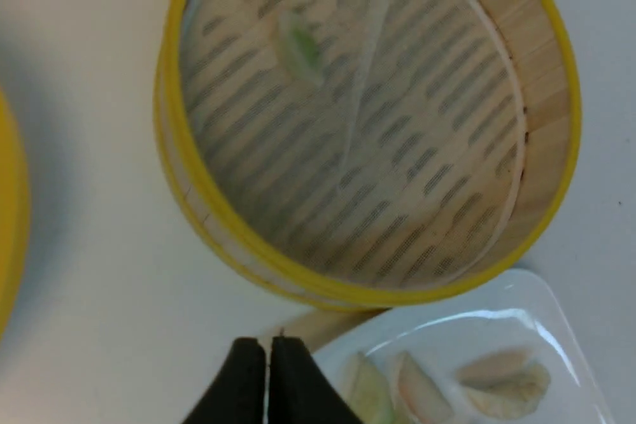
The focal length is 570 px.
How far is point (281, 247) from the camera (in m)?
0.336
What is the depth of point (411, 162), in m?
0.371
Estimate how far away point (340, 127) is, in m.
0.364
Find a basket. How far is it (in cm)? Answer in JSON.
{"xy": [228, 223], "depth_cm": 30.0}
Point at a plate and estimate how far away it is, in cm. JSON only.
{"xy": [484, 318], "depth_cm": 38.5}
